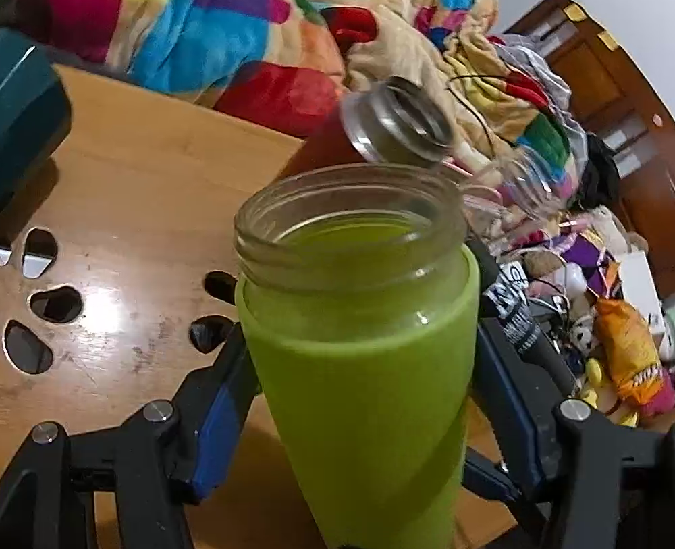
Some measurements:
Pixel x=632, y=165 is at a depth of 105.7 centimetres.
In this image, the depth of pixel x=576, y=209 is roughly 97.5 centimetres.
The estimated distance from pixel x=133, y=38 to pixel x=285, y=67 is 18.6 centimetres.
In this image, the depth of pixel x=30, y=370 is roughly 14.6 centimetres.
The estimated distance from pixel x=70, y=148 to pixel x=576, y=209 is 112.0 centimetres.
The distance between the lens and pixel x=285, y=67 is 44.8 centimetres.
